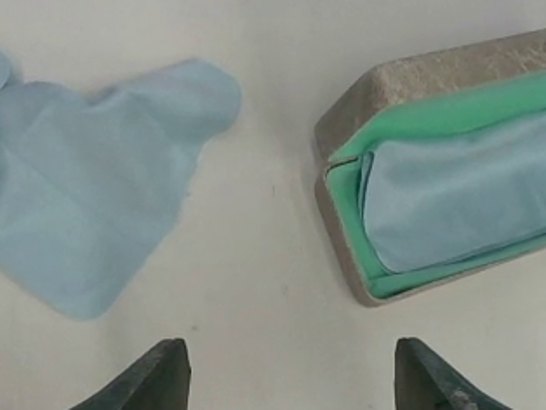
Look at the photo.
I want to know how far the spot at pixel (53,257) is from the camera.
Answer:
Roughly 269mm.
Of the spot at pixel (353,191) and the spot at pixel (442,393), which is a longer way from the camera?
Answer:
The spot at pixel (353,191).
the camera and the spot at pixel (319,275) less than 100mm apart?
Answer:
No.
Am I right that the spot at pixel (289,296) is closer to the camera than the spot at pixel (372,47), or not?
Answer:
Yes.
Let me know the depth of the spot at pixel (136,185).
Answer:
Roughly 280mm.
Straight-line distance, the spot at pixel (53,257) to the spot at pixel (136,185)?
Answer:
Roughly 44mm.
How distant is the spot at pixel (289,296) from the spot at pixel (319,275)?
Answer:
Roughly 17mm.
